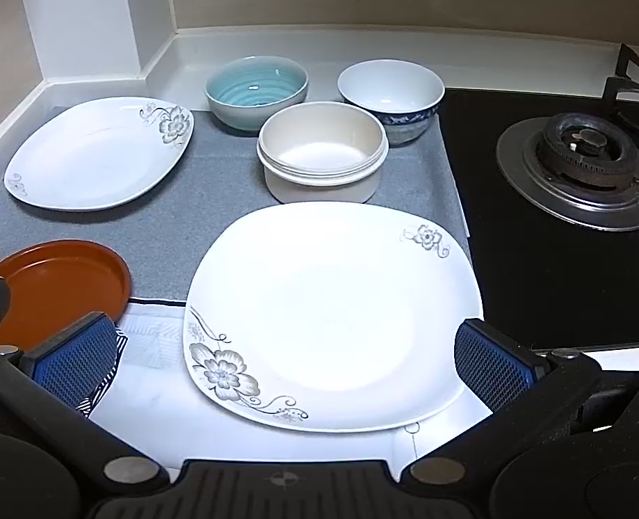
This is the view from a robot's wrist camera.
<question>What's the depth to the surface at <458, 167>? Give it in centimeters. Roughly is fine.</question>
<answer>52 cm.</answer>
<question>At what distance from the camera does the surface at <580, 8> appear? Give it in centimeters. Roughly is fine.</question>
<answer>63 cm.</answer>
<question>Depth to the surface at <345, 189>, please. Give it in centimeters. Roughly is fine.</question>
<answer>46 cm.</answer>
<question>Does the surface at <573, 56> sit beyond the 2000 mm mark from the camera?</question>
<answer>No.</answer>
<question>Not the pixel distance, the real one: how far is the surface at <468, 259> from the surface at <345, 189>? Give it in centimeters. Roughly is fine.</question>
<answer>13 cm.</answer>
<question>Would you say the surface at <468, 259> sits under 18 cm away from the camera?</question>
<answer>No.</answer>
